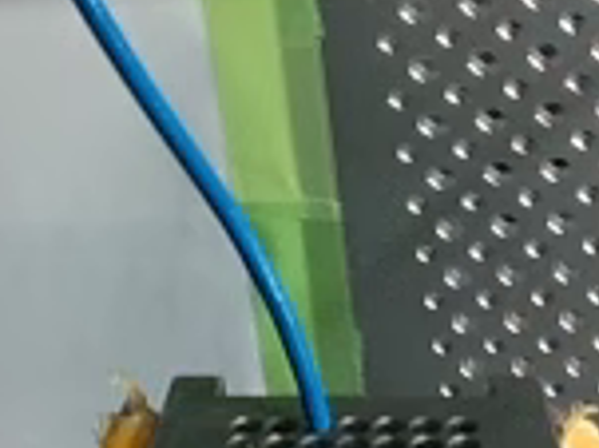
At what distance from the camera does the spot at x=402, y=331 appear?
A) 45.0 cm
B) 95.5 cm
A
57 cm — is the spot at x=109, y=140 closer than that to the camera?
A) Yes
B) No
A
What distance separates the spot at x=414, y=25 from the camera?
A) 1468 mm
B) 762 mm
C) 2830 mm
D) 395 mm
D
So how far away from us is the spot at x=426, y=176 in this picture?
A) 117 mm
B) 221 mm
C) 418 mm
C
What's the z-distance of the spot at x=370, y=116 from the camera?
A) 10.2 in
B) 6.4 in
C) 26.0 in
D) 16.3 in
D
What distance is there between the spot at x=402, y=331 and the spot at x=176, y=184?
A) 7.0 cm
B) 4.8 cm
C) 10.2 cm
C
